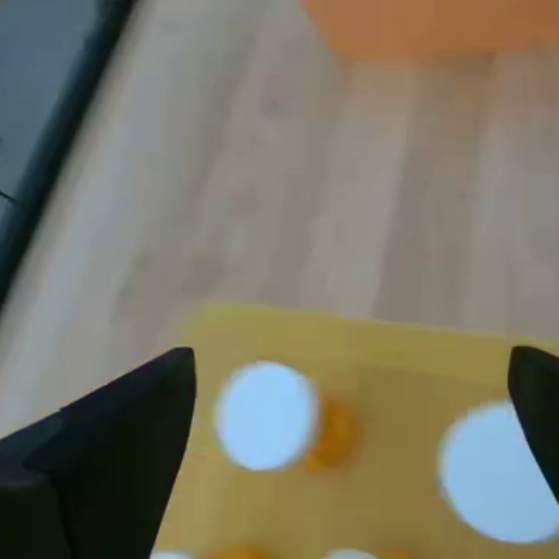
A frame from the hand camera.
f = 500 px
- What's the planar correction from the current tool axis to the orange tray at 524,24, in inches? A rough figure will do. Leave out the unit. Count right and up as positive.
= 4, 4
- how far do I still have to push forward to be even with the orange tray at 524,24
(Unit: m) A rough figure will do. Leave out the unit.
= 0.23
